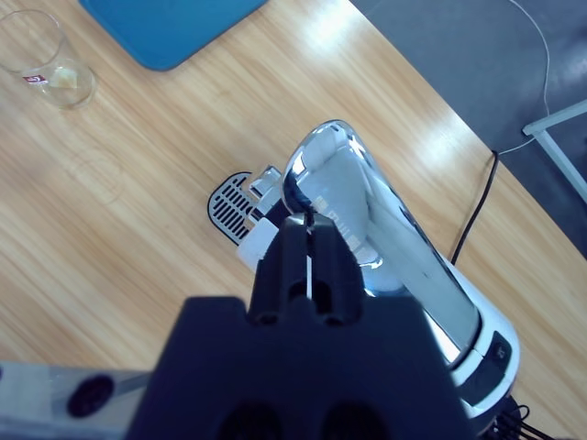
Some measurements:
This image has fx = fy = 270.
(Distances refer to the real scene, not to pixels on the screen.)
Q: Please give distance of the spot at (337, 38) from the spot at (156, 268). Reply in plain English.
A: 42.2 cm
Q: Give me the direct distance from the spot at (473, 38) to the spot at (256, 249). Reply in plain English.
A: roughly 192.6 cm
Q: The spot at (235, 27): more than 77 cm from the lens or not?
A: no
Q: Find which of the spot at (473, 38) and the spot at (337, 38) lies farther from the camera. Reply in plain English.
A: The spot at (473, 38) lies farther out.
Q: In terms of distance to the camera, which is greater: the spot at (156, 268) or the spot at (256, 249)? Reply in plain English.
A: My answer is the spot at (156, 268).
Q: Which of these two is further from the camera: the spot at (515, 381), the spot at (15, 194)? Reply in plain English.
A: The spot at (515, 381) lies farther out.
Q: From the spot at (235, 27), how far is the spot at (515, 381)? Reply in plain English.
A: approx 69.1 cm
